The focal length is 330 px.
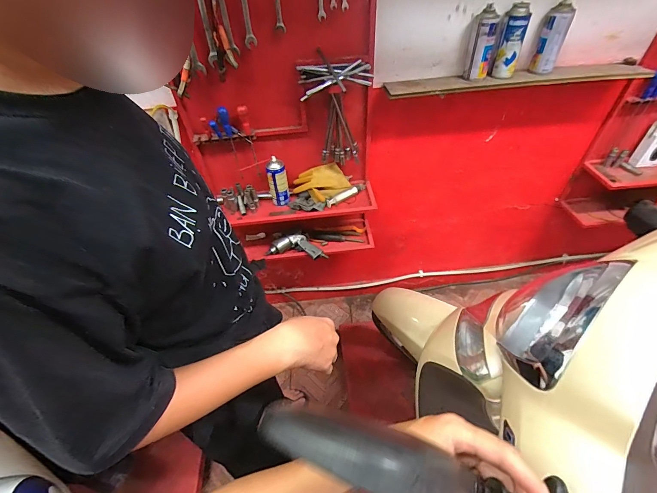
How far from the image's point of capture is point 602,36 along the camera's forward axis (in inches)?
41.31

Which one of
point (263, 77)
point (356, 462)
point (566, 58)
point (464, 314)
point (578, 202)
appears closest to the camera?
point (356, 462)

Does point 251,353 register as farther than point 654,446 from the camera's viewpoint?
Yes

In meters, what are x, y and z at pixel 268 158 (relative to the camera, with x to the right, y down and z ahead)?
(-0.210, -0.308, 1.148)

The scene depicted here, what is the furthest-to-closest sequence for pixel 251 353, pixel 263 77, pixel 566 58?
1. pixel 566 58
2. pixel 263 77
3. pixel 251 353

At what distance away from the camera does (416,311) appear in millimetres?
914

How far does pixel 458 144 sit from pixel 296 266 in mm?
905

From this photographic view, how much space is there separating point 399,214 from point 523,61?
681 mm

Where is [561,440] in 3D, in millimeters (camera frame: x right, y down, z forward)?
(233, 195, 330)

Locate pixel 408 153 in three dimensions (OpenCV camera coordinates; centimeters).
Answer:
(29.9, -34.9, 123.5)

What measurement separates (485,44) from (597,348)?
918mm

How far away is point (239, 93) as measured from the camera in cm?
97.4

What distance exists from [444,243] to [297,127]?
0.876 metres

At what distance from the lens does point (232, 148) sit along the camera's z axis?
3.577 ft

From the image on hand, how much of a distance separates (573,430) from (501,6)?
1054 mm

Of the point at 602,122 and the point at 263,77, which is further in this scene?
the point at 602,122

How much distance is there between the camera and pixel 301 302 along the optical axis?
1.723 metres

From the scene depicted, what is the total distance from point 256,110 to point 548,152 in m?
1.107

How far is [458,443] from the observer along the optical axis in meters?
0.263

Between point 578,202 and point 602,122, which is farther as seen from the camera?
point 578,202

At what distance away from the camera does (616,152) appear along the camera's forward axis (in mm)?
1284

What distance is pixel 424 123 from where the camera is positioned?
1.152m

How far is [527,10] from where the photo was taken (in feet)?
2.953
